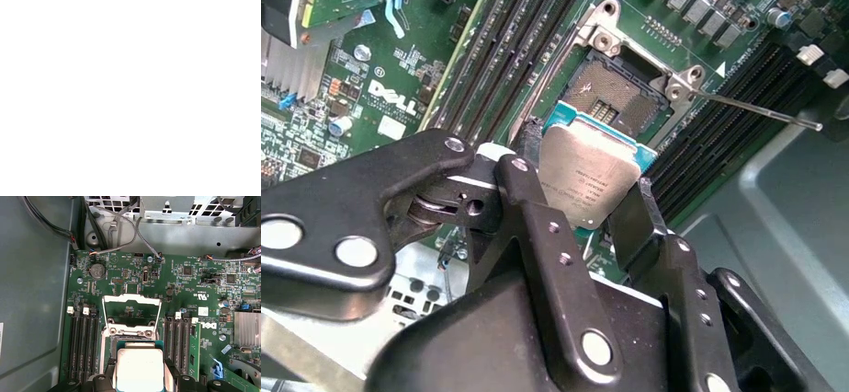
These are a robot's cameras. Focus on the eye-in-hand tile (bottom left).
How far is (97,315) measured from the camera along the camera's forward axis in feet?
0.70

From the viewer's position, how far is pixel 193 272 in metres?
0.22

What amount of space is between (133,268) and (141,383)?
0.459ft

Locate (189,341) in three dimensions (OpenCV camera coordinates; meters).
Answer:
(0.076, 0.058, 0.206)

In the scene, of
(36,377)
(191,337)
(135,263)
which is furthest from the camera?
(135,263)

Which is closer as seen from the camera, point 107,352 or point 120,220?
point 107,352

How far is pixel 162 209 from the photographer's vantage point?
141mm

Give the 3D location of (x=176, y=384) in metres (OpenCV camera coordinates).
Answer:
(0.029, 0.056, 0.102)

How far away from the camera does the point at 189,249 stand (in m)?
0.24

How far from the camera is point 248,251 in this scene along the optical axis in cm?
23.1

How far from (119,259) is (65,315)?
10.6 cm

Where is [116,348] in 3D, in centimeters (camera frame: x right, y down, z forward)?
(-1.3, 4.8, 14.9)

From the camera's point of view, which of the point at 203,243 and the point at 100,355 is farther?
the point at 203,243

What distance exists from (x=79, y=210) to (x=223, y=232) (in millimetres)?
217

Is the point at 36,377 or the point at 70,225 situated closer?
the point at 36,377

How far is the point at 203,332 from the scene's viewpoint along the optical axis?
0.21 metres

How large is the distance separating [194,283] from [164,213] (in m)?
0.11

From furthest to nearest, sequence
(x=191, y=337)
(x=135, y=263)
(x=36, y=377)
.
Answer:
(x=135, y=263)
(x=191, y=337)
(x=36, y=377)

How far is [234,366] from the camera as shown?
178 mm

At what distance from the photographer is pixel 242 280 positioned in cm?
21.5

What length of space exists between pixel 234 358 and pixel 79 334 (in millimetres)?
192

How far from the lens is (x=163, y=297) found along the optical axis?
21.6 centimetres

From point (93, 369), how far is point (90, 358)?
1.5 cm
